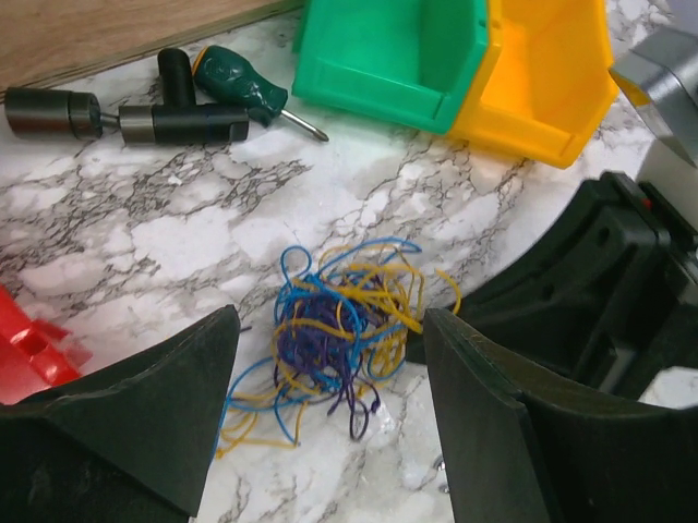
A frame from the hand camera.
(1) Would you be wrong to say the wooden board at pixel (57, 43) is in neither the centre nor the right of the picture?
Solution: No
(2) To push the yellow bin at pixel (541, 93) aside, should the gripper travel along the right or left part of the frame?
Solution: Right
